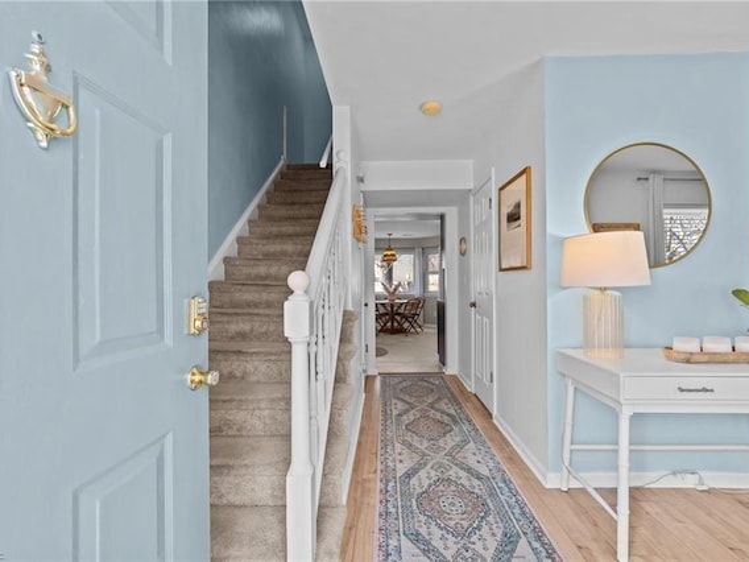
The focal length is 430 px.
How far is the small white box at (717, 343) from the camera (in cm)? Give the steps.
Endpoints: (701, 344), (732, 344)
Actual size ≈ 14.0 cm
Size in pixels = 732 - 701 = 31 px
Depth = focal length * actual size / size in pixels = 430 * 14.0 / 31 = 194.2 cm
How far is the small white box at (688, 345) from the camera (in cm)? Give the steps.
Endpoints: (671, 344), (701, 344)
Actual size ≈ 13.4 cm
Size in pixels = 701 - 671 = 30 px
Depth = focal length * actual size / size in pixels = 430 * 13.4 / 30 = 192.1 cm
